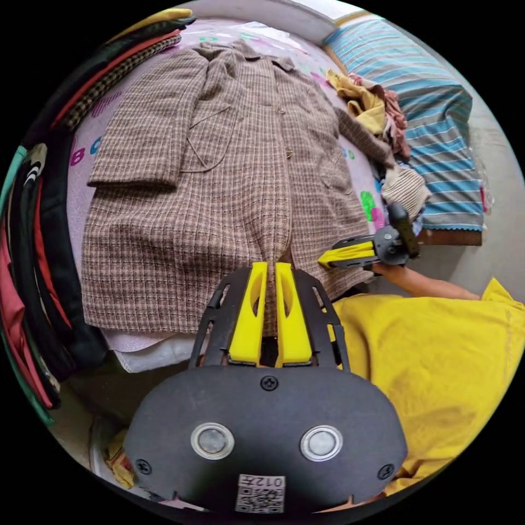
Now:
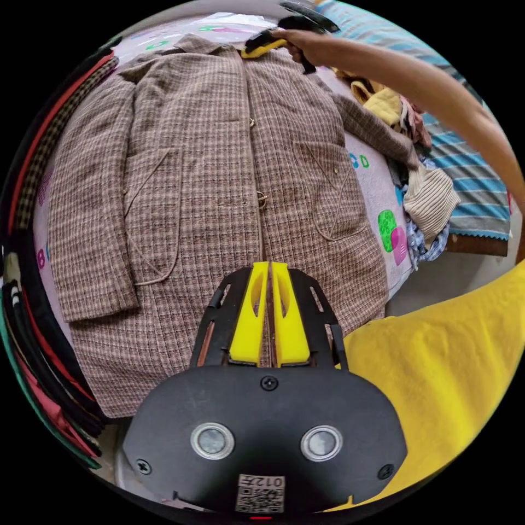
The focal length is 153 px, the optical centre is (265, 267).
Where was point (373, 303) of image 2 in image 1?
hidden
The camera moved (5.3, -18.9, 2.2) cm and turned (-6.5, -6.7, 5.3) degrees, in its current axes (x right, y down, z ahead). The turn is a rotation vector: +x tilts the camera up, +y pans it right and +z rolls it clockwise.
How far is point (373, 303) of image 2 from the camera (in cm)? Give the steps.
Same point in image 1: hidden, so can't triangulate
Estimated depth ≈ 29.6 cm
